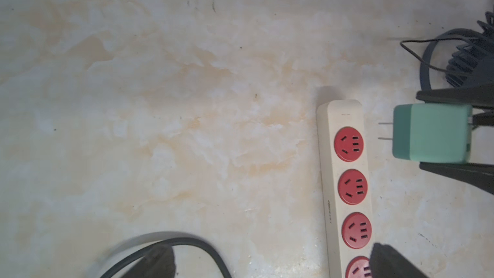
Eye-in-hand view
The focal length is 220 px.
In its own frame, the gripper should go toward the mint-green plug adapter by 11cm right and 2cm up.
From the lens, the mint-green plug adapter is about 14cm away.
Projected onto the approach axis, the distance from the fingertips to the power strip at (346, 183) comes to 13cm.
The side of the gripper that the power strip is on is the right.
